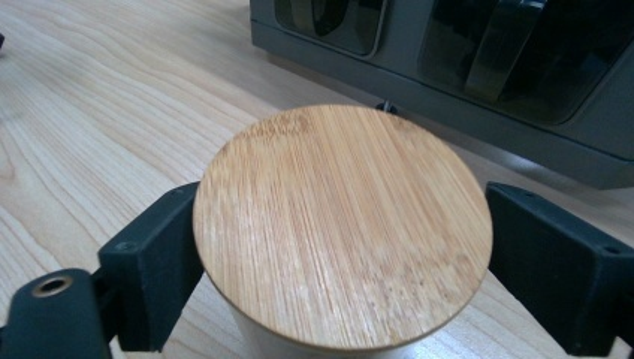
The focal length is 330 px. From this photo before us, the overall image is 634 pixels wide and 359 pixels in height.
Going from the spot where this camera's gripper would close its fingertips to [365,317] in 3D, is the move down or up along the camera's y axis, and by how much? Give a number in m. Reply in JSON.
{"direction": "down", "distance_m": 0.018}

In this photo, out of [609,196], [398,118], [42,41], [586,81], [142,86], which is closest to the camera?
[398,118]

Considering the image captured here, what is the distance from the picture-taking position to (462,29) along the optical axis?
15.8 centimetres

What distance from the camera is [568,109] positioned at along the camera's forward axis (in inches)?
5.96

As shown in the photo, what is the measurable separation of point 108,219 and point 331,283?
0.161 metres

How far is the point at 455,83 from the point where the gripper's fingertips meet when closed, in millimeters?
108

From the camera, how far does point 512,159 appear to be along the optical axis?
211 millimetres

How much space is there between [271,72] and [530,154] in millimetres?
196

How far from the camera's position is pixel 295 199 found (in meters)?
0.072

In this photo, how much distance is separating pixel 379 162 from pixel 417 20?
0.129 metres

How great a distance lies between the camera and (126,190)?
18.4cm

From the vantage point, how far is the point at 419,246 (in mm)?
67

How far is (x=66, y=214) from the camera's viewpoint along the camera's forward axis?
172 mm

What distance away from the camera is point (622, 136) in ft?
0.489

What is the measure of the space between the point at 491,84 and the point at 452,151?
82 millimetres

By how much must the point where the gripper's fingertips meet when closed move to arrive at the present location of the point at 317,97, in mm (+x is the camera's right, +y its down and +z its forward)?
(-8, -69, 137)

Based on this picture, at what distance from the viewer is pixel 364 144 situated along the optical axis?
8.7 cm

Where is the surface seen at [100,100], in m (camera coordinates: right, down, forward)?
(-0.160, -0.058, 0.240)

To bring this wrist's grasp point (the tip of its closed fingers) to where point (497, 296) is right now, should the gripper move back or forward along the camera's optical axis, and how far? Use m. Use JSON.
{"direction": "forward", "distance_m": 0.038}

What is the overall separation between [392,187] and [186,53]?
0.275 metres

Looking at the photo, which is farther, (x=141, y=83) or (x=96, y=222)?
(x=141, y=83)

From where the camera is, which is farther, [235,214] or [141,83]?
[141,83]

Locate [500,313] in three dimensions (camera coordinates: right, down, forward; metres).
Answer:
(0.083, 0.061, 0.146)

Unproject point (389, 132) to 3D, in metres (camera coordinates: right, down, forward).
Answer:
(0.020, -0.013, 0.090)

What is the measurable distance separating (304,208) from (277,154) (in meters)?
0.013

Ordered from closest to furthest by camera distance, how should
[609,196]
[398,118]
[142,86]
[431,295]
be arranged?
1. [431,295]
2. [398,118]
3. [609,196]
4. [142,86]

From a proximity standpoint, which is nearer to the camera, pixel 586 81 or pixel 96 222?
pixel 586 81
